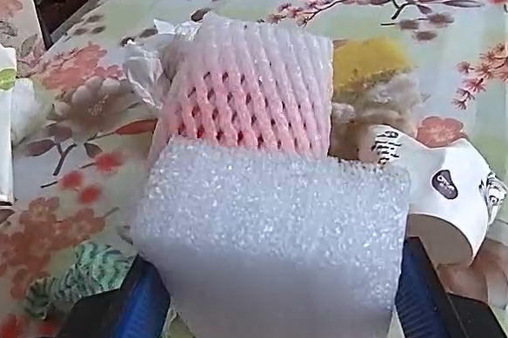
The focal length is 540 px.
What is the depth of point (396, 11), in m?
0.41
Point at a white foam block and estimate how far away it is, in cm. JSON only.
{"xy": [277, 255], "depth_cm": 9.5}
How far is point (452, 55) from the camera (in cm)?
35.5
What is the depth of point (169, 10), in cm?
46.8
